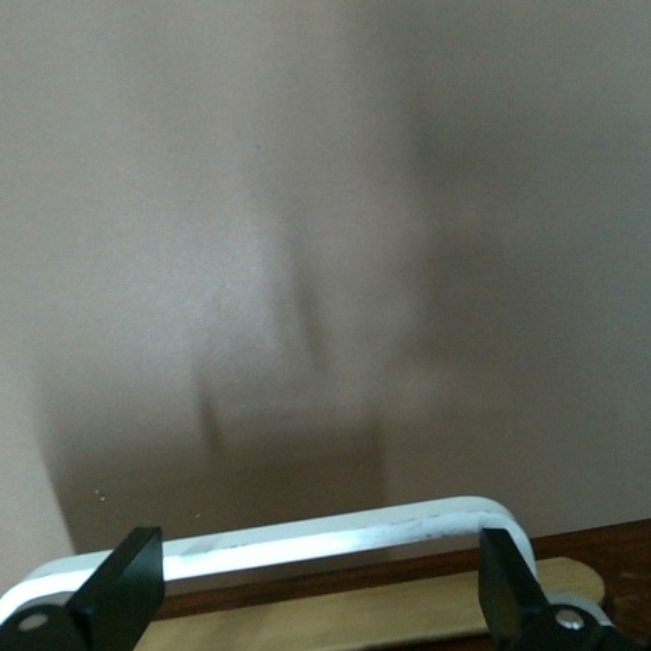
**Question:** how far to strafe and how far to raise or lower to aim at the handle near (326, 539)
**Answer:** Right: 0.1 centimeters; up: 0.2 centimeters

**Question:** What's the camera's distance to the handle near (326, 539)?
**Answer:** 16.2 centimeters

